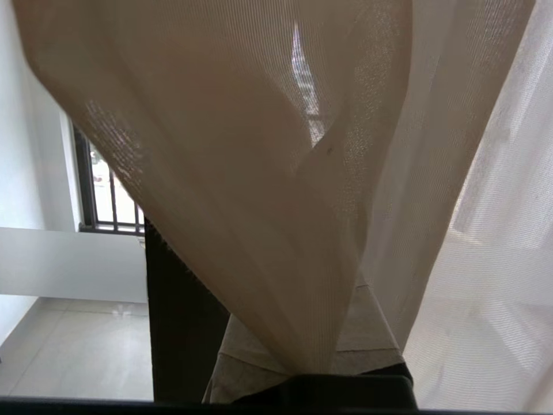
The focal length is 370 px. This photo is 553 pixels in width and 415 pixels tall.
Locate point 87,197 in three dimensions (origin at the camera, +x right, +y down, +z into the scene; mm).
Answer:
(-1001, -52, 1957)

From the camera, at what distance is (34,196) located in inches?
68.85

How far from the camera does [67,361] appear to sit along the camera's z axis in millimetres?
1626

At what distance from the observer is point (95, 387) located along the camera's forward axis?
5.048 feet

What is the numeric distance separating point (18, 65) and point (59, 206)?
659mm

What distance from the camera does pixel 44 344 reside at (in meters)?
1.68

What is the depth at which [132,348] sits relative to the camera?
1731 millimetres

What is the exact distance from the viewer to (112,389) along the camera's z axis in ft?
5.04

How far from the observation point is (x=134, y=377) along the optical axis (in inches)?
63.16

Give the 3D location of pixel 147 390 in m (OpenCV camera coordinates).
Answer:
(-0.546, 0.778, 1.554)

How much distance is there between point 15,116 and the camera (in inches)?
61.69

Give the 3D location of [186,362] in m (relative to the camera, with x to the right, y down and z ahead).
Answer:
(-0.094, 0.164, 0.389)

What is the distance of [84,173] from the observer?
75.20 inches
